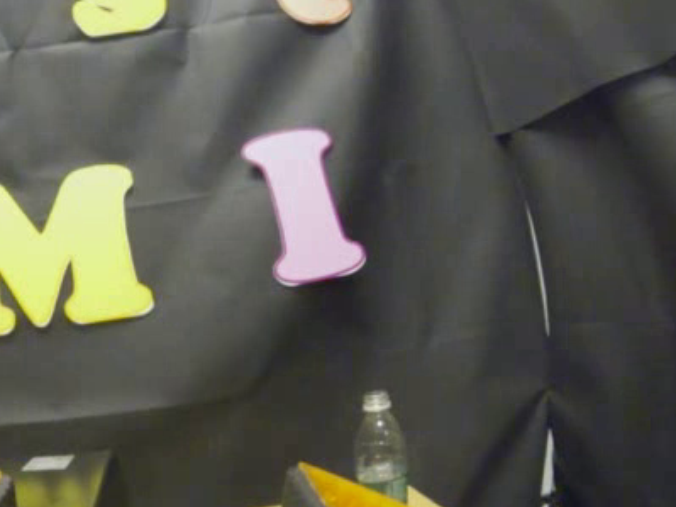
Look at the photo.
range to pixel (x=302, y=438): 89.4 centimeters
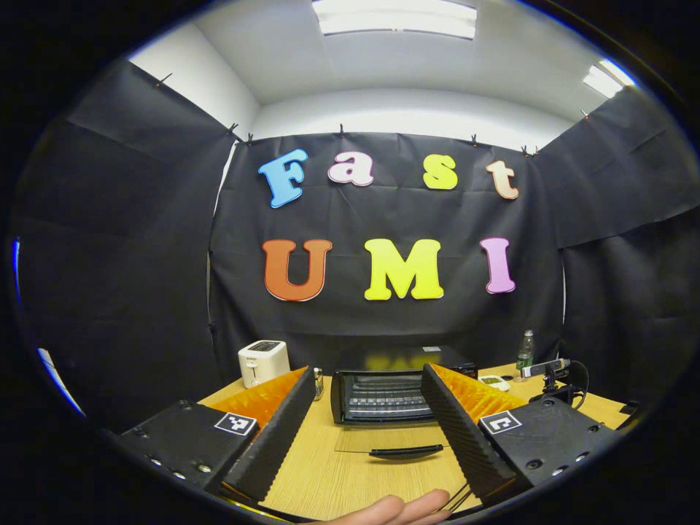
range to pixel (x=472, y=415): 6.9 centimeters
